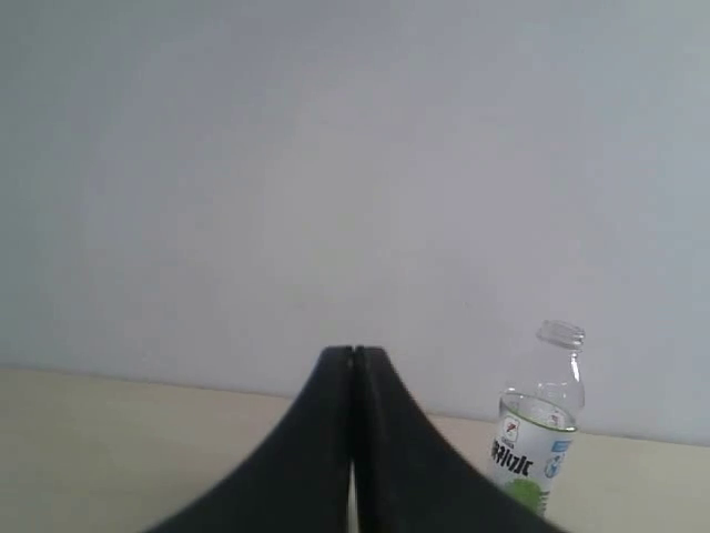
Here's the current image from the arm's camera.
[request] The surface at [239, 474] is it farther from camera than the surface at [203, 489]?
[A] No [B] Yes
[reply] [A]
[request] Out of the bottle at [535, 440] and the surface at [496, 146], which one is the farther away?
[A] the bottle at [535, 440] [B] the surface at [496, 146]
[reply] [B]
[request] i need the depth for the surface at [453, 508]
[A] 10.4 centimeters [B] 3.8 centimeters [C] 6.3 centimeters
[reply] [C]
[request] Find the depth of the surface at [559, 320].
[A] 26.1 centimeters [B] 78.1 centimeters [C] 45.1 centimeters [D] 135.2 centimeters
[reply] [B]
